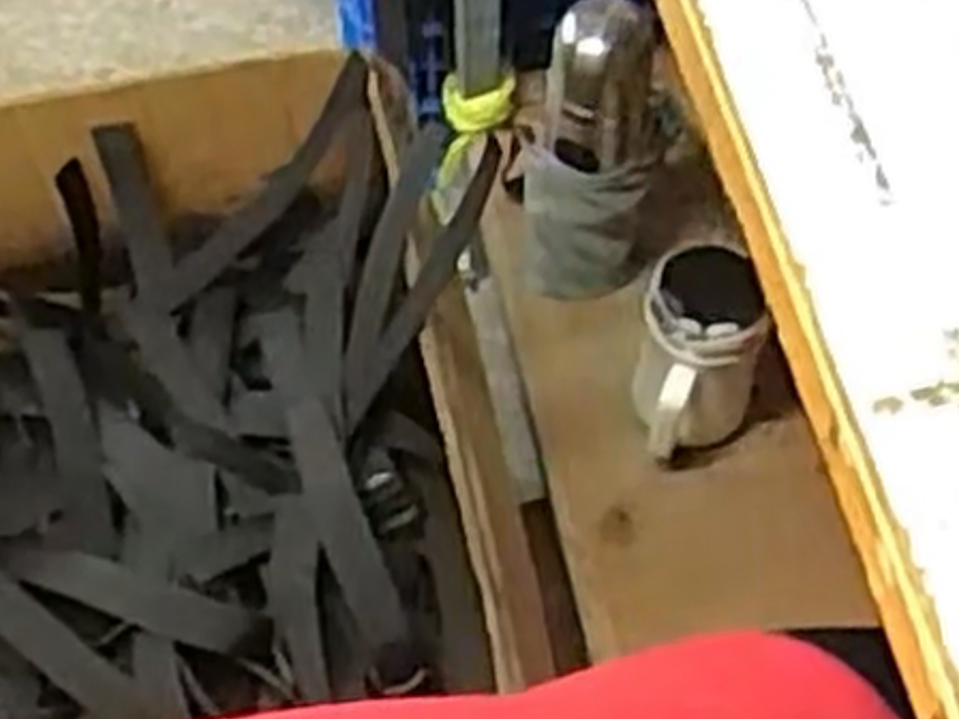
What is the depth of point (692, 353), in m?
0.98
